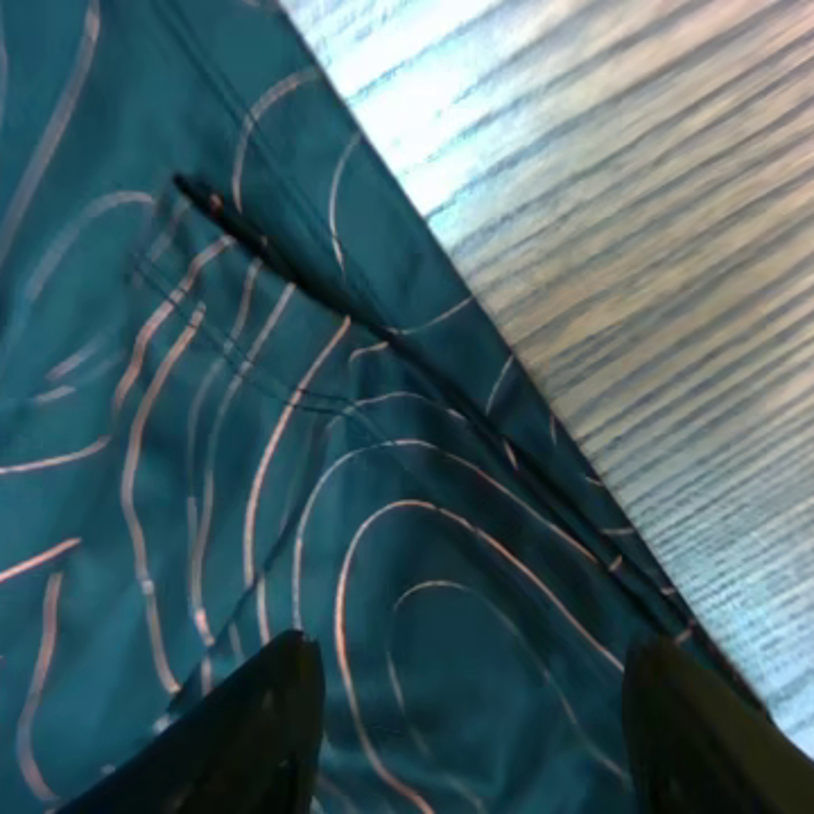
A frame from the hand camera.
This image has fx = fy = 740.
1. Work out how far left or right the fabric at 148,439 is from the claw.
7.1 cm to the left
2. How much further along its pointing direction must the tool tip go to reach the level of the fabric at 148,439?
7.0 cm
